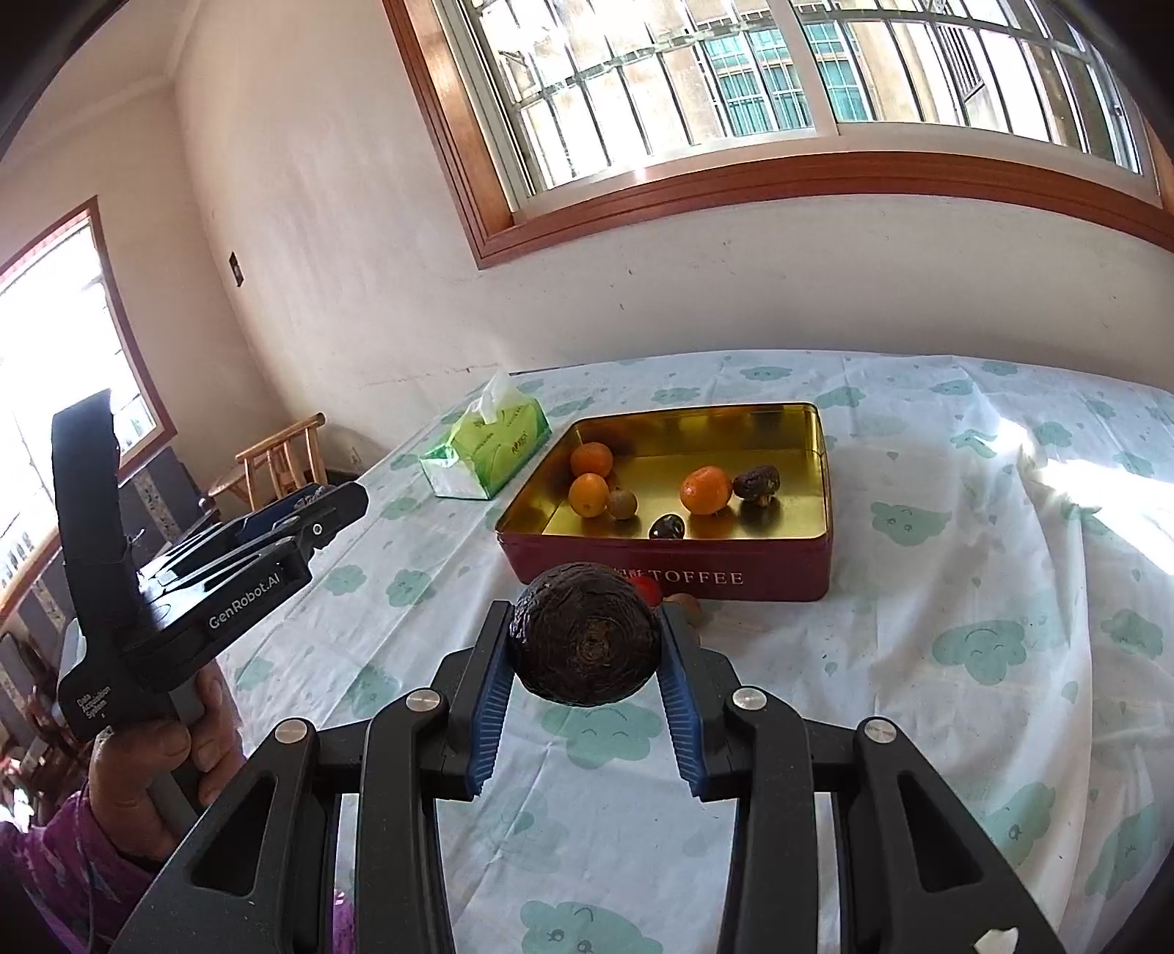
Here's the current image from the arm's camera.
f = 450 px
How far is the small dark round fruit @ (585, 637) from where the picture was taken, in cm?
That's 10.4 centimeters.
